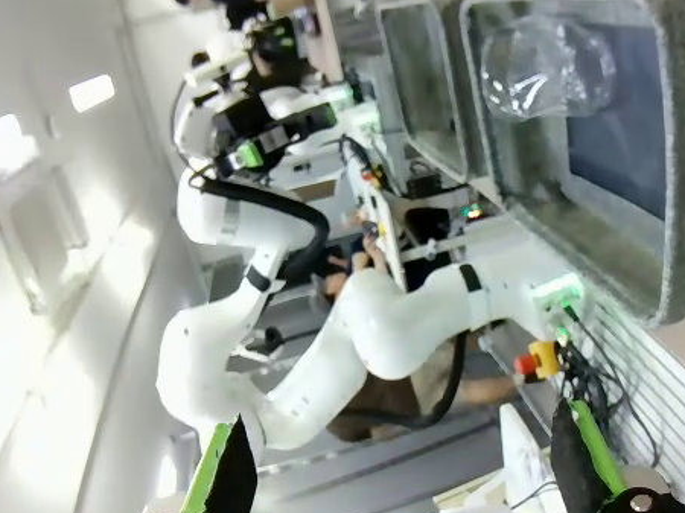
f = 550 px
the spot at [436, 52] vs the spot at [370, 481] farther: the spot at [370, 481]
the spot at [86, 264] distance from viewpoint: 134 inches
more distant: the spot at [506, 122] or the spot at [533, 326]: the spot at [533, 326]
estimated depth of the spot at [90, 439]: 107 inches
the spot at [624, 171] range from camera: 17 inches
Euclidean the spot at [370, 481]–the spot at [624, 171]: 147 inches
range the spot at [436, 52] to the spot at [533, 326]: 19 inches
